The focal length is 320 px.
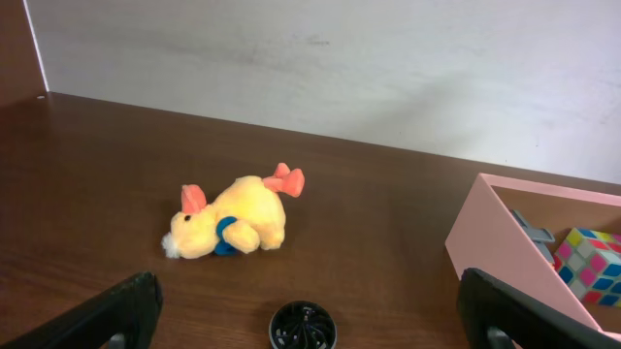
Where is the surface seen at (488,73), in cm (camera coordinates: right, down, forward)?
(31.0, -18.0, 55.2)

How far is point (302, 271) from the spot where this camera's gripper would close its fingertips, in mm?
230

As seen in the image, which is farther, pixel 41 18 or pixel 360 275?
pixel 41 18

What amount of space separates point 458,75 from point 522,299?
569 mm

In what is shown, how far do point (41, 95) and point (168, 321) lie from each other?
1.979ft

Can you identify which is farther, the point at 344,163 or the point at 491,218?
the point at 344,163

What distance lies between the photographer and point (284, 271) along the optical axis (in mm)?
313

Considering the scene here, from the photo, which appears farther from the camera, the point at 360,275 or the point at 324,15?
the point at 324,15

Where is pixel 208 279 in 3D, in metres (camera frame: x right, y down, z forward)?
(-0.097, 0.097, 0.291)

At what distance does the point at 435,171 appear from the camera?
1.843 feet

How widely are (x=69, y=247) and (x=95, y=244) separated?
0.021m

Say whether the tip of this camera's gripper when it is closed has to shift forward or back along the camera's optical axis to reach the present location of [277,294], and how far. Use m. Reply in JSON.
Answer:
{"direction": "forward", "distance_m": 0.193}

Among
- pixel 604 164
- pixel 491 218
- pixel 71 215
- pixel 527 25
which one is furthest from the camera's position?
pixel 604 164

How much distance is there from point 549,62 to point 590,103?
0.386ft

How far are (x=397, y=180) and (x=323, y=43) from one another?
0.885 feet

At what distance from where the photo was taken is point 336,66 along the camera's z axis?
1.853 ft

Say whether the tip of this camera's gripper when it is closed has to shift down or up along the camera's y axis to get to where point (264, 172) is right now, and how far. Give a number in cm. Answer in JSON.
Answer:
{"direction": "up", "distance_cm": 3.9}

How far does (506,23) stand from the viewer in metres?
0.513

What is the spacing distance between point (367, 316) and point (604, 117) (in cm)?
61.5

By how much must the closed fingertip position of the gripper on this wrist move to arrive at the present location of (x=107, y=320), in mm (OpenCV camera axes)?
(-46, 0, -24)

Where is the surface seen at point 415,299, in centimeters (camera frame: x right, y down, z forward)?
(10.1, 12.1, 30.7)

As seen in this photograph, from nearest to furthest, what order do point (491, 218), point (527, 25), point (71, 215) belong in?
point (491, 218) → point (71, 215) → point (527, 25)

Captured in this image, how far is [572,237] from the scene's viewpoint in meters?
0.347

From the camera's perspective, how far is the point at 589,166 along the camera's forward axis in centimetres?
62.0

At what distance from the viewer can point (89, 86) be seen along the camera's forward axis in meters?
0.614

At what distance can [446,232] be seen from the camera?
1.345 feet

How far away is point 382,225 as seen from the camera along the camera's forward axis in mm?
403
